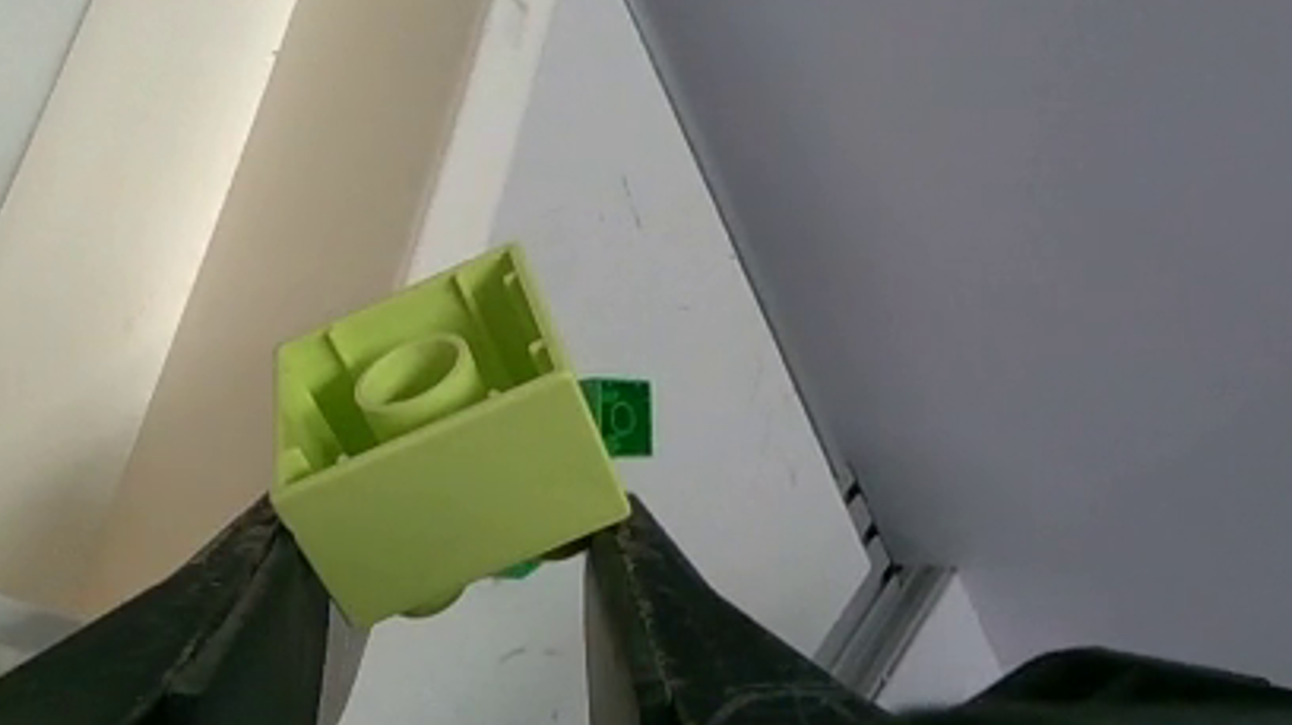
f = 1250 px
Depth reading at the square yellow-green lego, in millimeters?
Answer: The square yellow-green lego sits about 126 mm away.
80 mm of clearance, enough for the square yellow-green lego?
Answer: Yes
